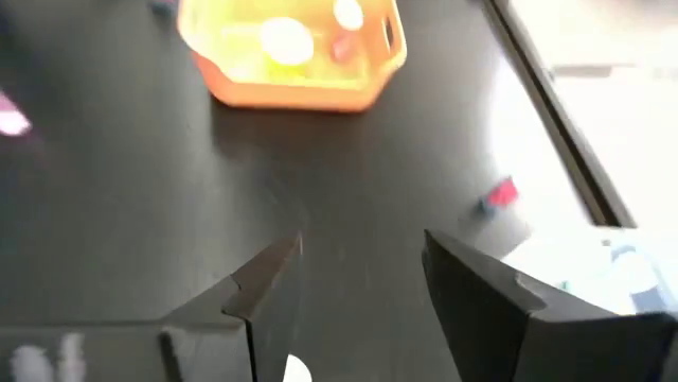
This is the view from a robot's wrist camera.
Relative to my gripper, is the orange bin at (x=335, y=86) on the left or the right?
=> left
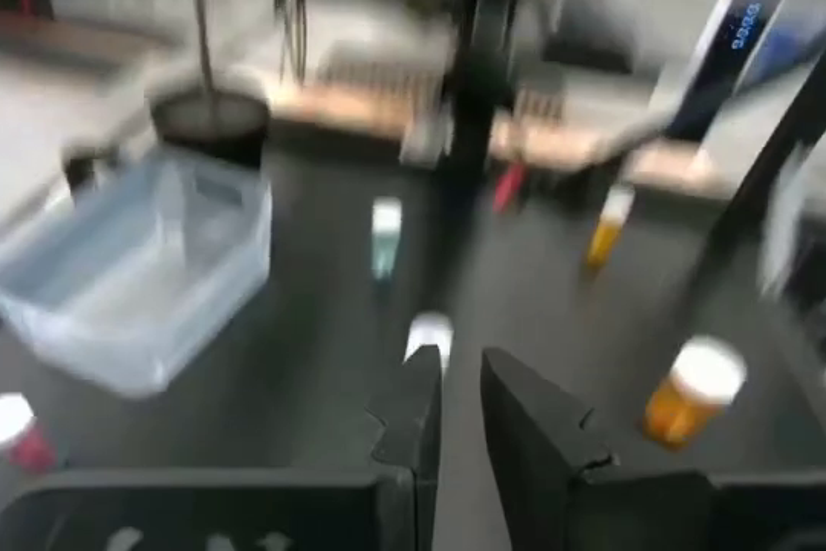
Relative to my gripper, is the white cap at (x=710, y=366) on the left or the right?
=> right
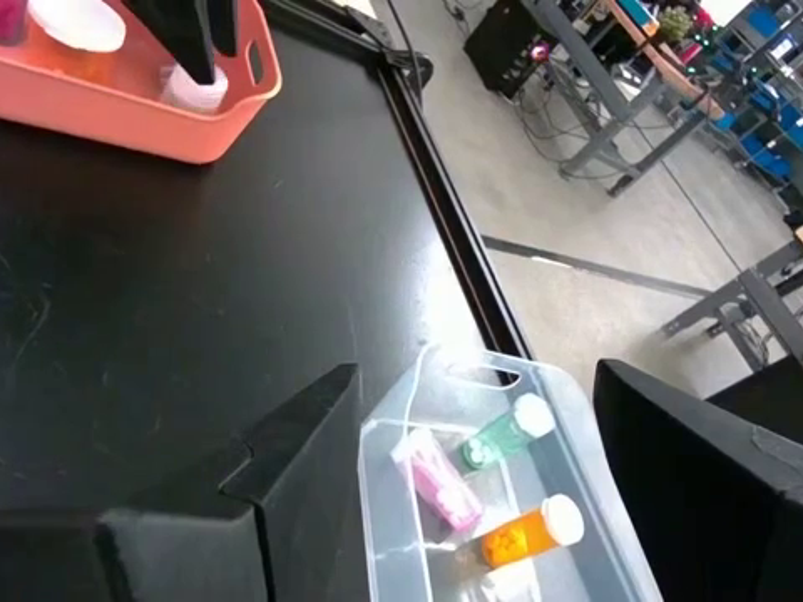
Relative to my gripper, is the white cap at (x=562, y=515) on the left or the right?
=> right
